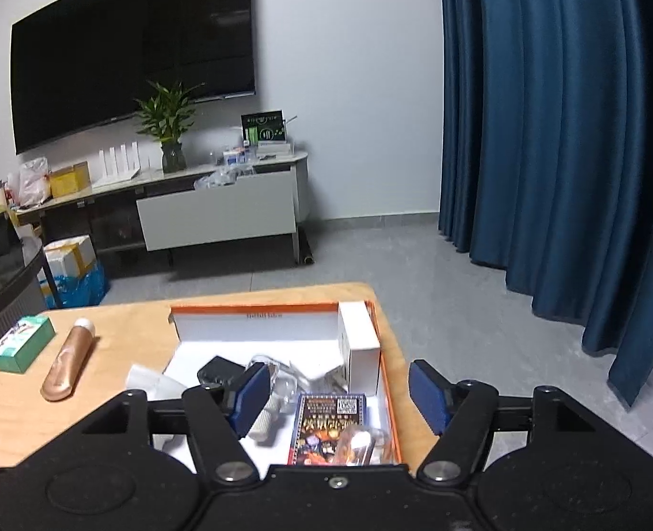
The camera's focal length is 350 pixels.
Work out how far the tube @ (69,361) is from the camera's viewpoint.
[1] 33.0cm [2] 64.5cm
[1]

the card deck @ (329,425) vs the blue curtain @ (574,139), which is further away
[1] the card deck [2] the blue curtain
[2]

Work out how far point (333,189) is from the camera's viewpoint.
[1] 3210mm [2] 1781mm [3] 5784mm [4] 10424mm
[2]

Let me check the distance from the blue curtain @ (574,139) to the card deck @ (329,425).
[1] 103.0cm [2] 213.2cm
[1]

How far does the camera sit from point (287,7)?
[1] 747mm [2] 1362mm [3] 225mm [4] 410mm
[2]

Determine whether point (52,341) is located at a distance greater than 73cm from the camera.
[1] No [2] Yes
[1]

